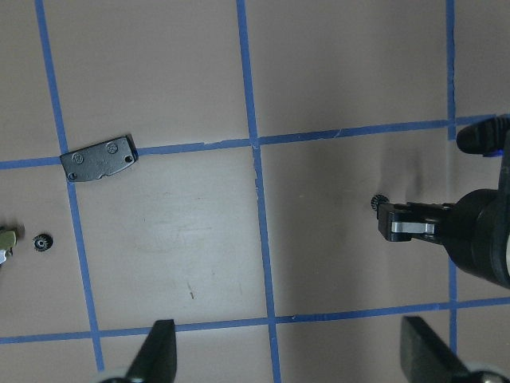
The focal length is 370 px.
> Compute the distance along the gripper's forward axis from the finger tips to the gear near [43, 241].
Roughly 310 mm ahead of the tips.
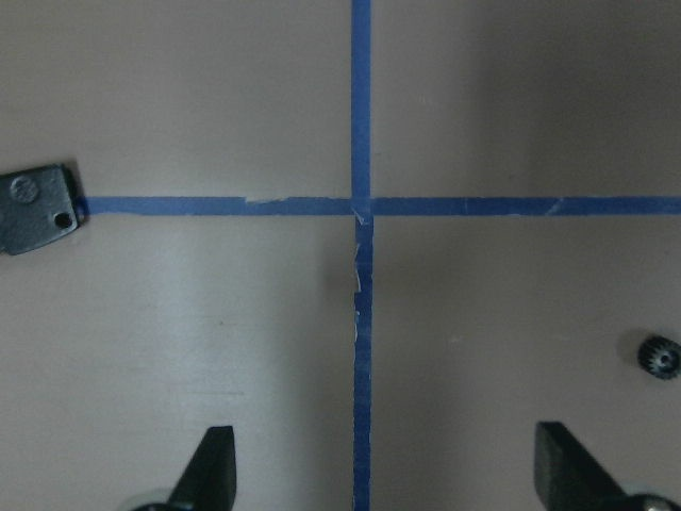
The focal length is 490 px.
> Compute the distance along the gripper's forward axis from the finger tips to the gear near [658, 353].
Roughly 113 mm ahead of the tips.
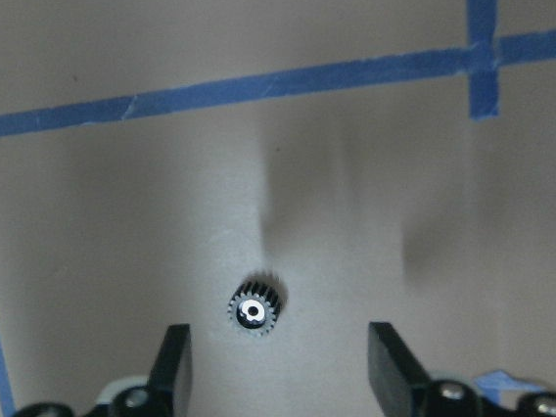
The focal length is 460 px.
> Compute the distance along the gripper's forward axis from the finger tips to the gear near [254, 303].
Roughly 38 mm ahead of the tips.
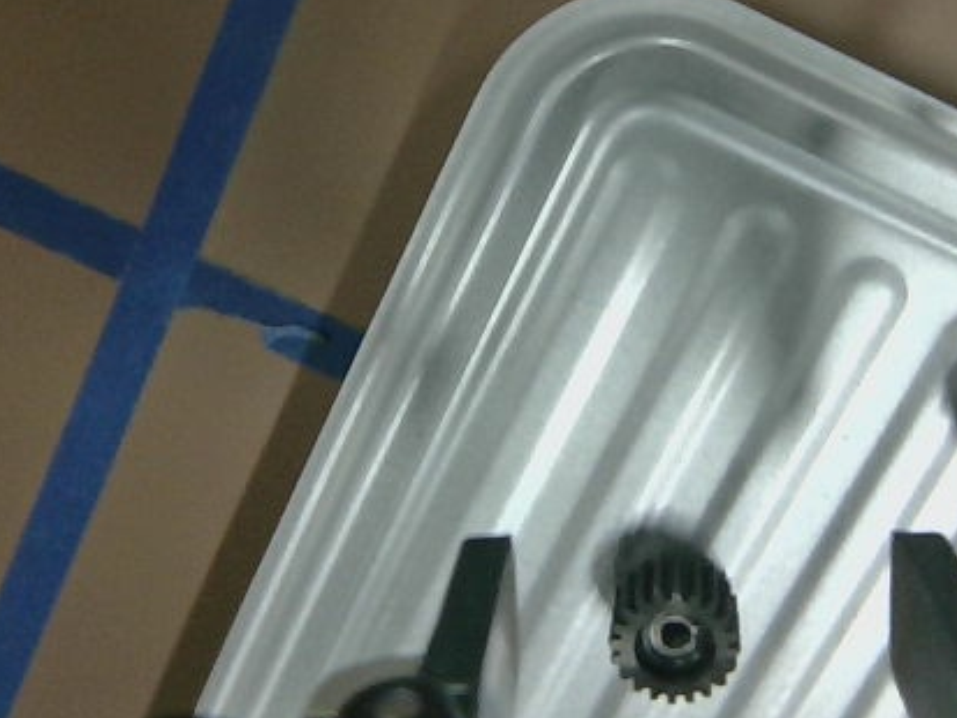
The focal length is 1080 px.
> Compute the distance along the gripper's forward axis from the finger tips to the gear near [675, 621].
Roughly 20 mm ahead of the tips.
